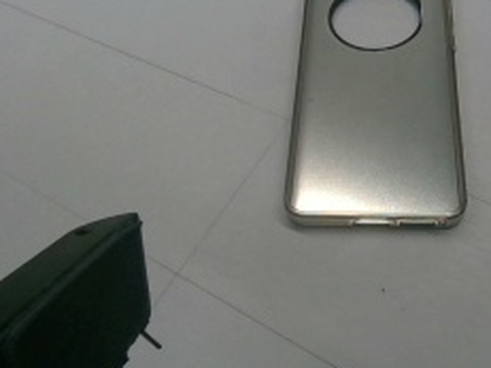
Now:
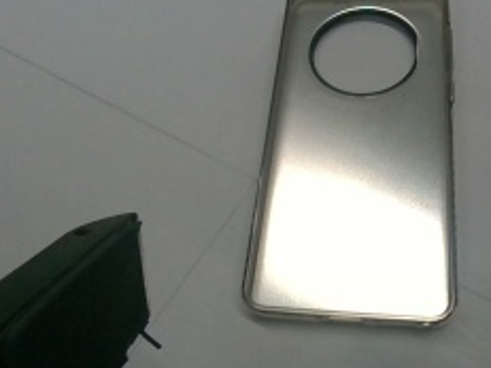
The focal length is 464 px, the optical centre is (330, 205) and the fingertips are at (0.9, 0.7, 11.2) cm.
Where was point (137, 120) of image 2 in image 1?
[179, 76]
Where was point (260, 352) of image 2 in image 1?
[301, 250]
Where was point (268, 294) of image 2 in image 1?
[307, 201]
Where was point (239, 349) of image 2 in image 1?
[282, 250]
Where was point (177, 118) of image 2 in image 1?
[215, 74]
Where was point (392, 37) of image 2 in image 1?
[399, 4]
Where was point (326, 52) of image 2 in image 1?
[343, 17]
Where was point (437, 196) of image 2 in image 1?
[445, 126]
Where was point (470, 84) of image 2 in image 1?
[468, 36]
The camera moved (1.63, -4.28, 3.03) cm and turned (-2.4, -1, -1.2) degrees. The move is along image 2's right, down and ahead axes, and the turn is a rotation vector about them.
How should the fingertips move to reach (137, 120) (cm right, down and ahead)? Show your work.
Same point in image 1: (179, 76)
Lens distortion: small
With the camera's turn undone = (179, 76) rotated by (2.4, 1, 1.2) degrees = (189, 52)
Shift in y = 52 − 120 = -68 px
Pixels from centre = 52 − 205 = -153 px
Depth = (focal length × move down − pixels from centre × move ahead) ÷ shift = (464 × (-4.28) − (-153) × 3.03) ÷ (-68) = (-1985.92 − (-463.59)) ÷ (-68) = -1522.33 ÷ (-68) = 22.4 cm
Right of the camera ≈ -9.5 cm
Down from the camera ≈ -4.2 cm
Offset = (right, down, depth) − fingertips = (-9.5, -4.2, 22.4) − (0.9, 0.7, 11.2) = (-10.4, -4.9, 11.2) cm
Between the fingers? no
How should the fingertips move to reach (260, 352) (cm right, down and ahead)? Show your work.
Same point in image 1: (301, 250)
Lens distortion: small
With the camera's turn undone = (301, 250) rotated by (2.4, 1, 1.2) degrees = (308, 230)
Shift in y = 230 − 352 = -122 px
Pixels from centre = 230 − 205 = 25 px
Depth = (focal length × move down − pixels from centre × move ahead) ÷ shift = (464 × (-4.28) − 25 × 3.03) ÷ (-122) = (-1985.92 − 75.75) ÷ (-122) = -2061.67 ÷ (-122) = 16.9 cm
Right of the camera = (x − centre x) × depth ÷ focal length = (260 − 330) × 16.9 ÷ 464 = -2.5 cm
Down from the camera = (y − centre y) × depth ÷ focal length = (352 − 205) × 16.9 ÷ 464 = 5.4 cm
Offset = (right, down, depth) − fingertips = (-2.5, 5.4, 16.9) − (0.9, 0.7, 11.2) = (-3.4, 4.7, 5.7) cm
Between the fingers? no
